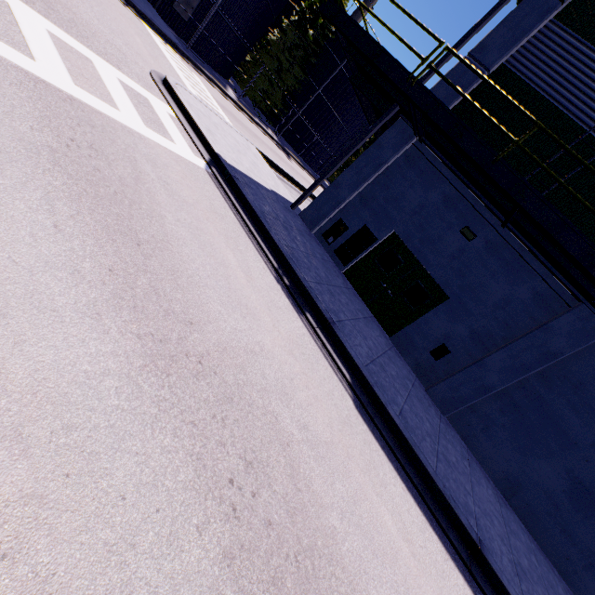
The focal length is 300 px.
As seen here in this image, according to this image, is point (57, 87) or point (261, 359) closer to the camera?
point (261, 359)

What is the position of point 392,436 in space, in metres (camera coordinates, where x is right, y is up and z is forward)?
(1.96, -2.86, 6.12)

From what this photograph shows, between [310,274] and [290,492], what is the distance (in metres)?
5.63

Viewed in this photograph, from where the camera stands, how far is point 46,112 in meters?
4.21

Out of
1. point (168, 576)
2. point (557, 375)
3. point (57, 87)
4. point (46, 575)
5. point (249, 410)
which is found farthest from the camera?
point (557, 375)

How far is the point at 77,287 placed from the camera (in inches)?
114

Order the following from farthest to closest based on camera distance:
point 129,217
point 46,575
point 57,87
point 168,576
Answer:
point 57,87, point 129,217, point 168,576, point 46,575

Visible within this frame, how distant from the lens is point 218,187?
7.76 m

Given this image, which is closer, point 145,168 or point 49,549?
point 49,549

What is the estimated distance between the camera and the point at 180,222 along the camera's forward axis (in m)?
5.16

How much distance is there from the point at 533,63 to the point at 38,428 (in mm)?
13628

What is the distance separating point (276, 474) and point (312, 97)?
32.8 m

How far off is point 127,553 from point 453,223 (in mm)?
10765

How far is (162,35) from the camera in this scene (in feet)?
50.2

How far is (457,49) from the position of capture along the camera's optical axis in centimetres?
932

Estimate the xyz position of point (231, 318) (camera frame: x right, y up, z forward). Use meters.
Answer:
(-1.01, -0.32, 4.51)

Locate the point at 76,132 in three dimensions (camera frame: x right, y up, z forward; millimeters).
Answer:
(-3325, 2485, 4480)

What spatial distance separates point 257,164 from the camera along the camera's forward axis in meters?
12.2

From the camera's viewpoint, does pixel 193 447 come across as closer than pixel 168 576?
No

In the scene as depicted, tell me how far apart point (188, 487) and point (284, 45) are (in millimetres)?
33751

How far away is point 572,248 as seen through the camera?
6.08 meters

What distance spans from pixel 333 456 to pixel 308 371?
143 cm

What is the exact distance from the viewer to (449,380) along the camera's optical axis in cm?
948
